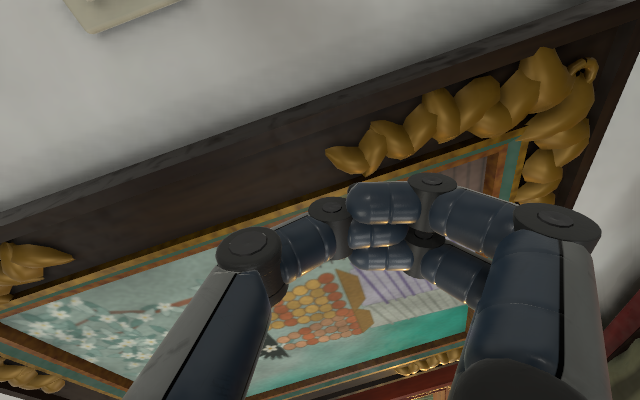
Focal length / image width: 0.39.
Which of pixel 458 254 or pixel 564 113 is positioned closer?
pixel 458 254

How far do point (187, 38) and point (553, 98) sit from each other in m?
0.34

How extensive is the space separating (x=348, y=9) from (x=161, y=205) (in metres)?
0.26

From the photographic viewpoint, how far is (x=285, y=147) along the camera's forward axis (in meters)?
0.26

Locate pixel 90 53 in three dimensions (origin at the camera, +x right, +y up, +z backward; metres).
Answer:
(-0.189, 0.121, -0.216)

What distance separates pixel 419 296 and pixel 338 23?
0.46 meters

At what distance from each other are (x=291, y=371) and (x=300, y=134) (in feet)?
1.91

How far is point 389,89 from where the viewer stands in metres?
0.23

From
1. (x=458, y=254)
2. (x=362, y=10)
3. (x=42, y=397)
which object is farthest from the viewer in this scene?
(x=42, y=397)

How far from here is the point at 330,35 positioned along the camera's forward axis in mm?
235

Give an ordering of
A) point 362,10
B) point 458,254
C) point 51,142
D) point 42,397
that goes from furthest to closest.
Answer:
point 42,397
point 51,142
point 362,10
point 458,254

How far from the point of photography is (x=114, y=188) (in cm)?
24.4

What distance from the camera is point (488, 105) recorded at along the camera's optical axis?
246 millimetres

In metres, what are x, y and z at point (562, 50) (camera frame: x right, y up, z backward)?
(0.226, 0.139, -0.244)

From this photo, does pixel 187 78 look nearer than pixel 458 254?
No

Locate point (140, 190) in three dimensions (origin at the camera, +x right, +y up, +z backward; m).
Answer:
(-0.171, 0.009, -0.250)

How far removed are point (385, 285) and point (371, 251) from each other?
15.24 inches

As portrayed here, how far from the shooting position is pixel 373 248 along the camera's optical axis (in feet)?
0.33

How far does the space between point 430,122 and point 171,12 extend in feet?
0.78

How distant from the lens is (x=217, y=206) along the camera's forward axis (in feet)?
0.94

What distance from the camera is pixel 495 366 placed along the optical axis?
39mm

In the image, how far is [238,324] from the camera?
0.06m
